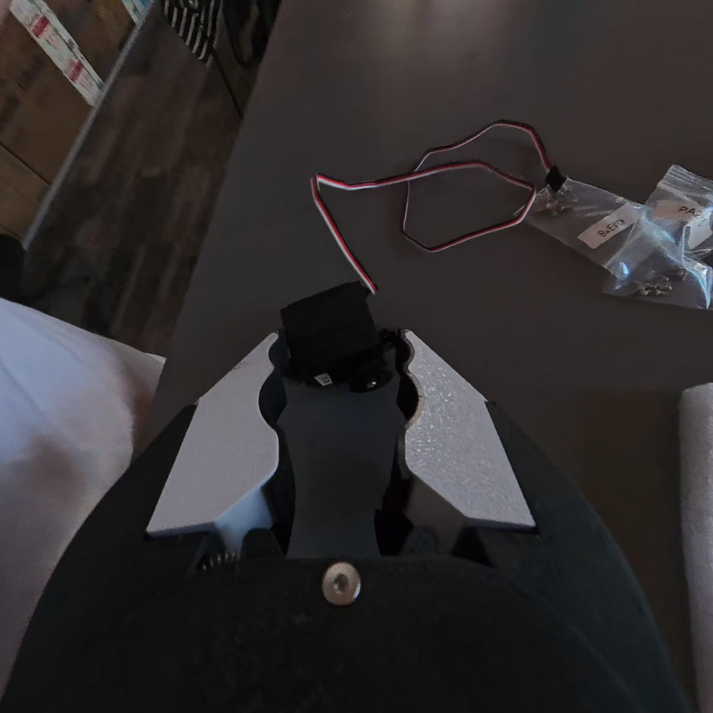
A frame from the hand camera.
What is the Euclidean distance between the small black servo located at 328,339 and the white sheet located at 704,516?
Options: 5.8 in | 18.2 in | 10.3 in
5.8 in
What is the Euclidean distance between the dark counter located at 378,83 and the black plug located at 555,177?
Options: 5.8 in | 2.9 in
5.8 in
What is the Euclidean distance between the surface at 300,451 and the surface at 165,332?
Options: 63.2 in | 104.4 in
63.2 in
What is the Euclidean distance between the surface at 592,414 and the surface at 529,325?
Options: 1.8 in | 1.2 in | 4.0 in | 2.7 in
1.8 in
